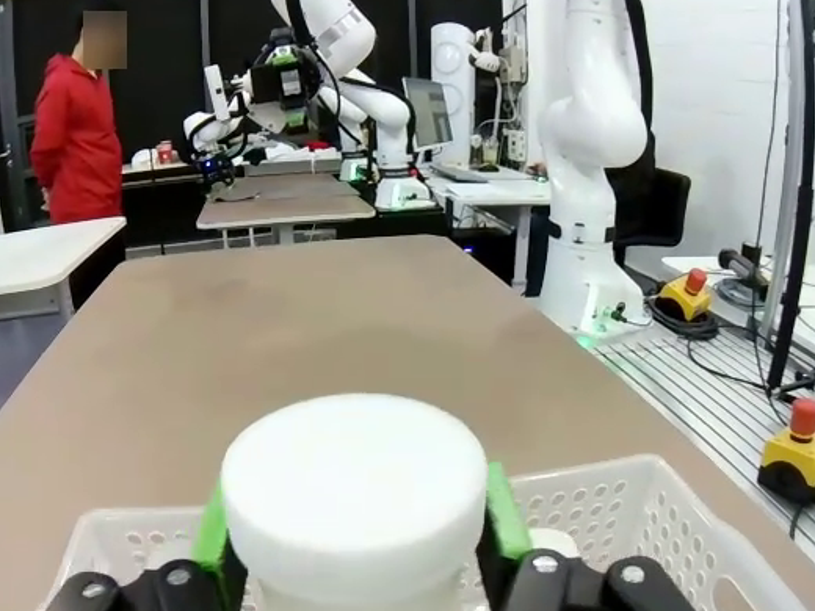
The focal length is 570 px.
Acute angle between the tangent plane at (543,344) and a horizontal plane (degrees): 0
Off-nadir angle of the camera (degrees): 71
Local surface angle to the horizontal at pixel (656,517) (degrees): 83
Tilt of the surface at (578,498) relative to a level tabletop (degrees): 81
